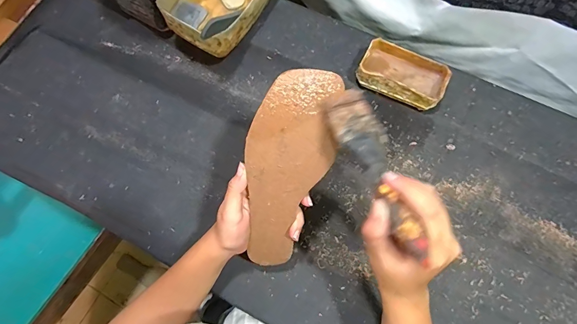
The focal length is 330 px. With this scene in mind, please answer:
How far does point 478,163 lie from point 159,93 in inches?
19.83

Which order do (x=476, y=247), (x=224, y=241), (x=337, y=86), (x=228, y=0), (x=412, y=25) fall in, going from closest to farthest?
(x=337, y=86) < (x=224, y=241) < (x=476, y=247) < (x=228, y=0) < (x=412, y=25)

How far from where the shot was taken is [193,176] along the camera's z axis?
48.9 cm

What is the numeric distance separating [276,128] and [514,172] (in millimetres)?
396

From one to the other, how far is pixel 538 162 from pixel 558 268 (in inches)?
5.83

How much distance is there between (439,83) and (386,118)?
0.091 m

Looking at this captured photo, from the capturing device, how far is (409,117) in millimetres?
515

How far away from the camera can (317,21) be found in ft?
1.813

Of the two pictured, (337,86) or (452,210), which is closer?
(337,86)

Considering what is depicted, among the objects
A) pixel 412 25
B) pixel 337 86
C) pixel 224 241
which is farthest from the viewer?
pixel 412 25

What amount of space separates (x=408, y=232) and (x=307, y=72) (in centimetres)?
16.1

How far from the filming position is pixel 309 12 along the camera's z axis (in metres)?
0.556

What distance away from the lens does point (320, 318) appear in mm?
431

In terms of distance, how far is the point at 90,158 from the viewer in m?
0.495

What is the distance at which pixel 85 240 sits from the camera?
725 mm

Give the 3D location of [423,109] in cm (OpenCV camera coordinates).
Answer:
(20.4, -7.9, 50.3)

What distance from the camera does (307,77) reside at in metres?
0.301

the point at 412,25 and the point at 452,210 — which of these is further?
the point at 412,25

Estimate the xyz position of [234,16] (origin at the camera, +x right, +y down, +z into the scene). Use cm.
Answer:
(-7.7, -20.7, 47.4)

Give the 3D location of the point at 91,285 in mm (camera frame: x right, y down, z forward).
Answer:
(-679, 425, 1145)

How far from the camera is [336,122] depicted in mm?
292

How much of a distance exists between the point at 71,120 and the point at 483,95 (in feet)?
2.077

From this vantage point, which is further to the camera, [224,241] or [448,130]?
[448,130]
